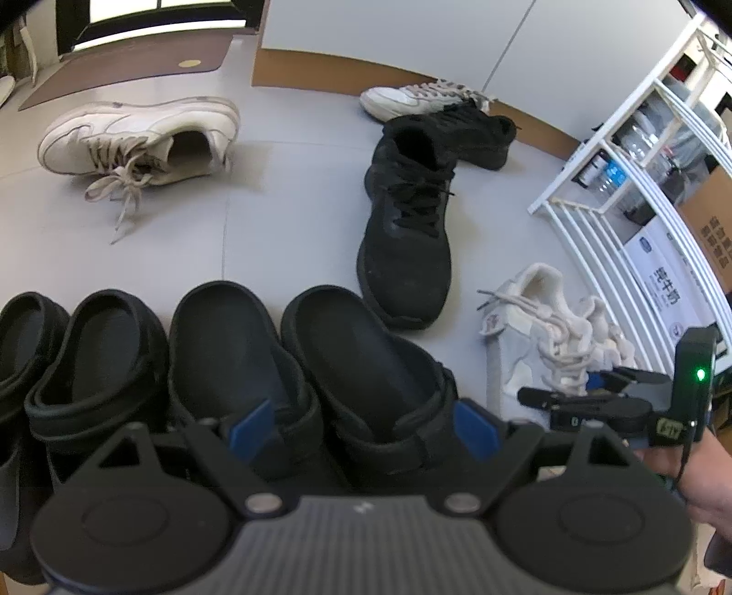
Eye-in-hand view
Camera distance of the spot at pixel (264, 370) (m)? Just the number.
0.267
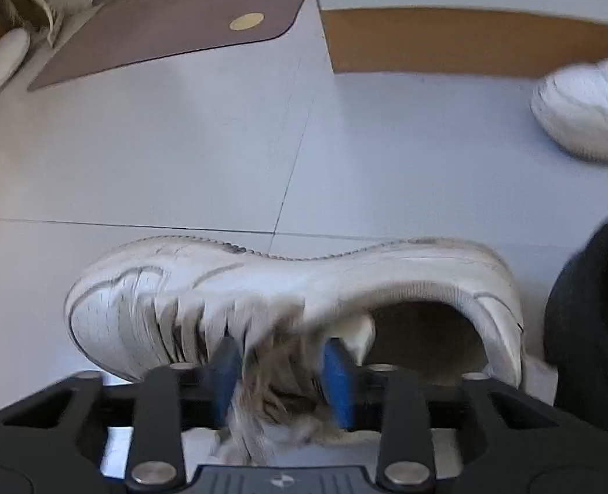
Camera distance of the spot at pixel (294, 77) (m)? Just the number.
0.491
